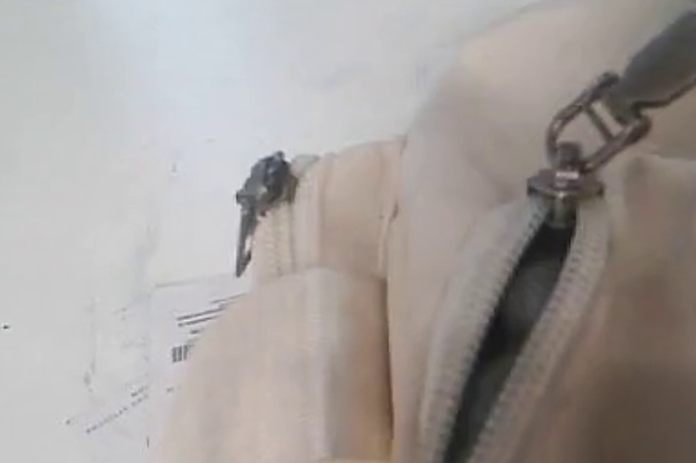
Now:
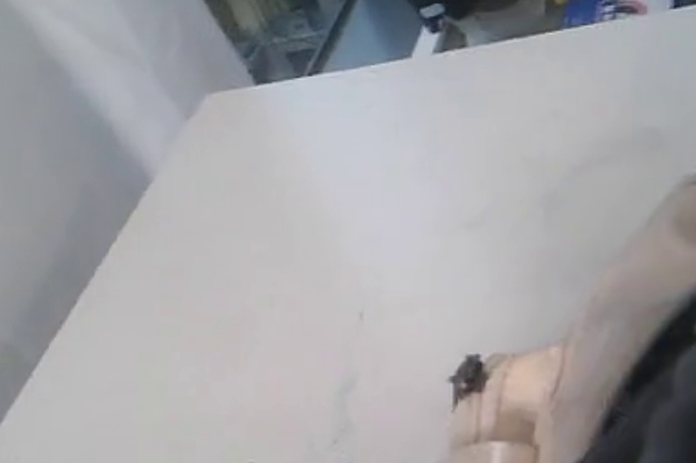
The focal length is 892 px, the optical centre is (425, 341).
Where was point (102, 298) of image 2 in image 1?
out of view
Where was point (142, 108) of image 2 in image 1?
out of view
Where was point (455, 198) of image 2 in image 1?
[300, 47]
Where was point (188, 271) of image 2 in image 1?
out of view
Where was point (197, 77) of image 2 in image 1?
out of view
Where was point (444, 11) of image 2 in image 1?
out of view
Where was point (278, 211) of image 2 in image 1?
[75, 38]
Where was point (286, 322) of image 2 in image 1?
[67, 162]
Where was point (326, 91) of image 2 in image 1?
out of view
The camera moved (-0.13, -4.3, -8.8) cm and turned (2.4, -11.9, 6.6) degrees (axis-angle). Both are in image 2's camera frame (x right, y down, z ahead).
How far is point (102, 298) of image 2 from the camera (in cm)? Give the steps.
Same point in image 1: out of view, so can't triangulate
Depth by eye: about 68.7 cm
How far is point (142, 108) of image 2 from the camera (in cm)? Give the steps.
Same point in image 1: out of view, so can't triangulate
Depth by eye: about 82.9 cm
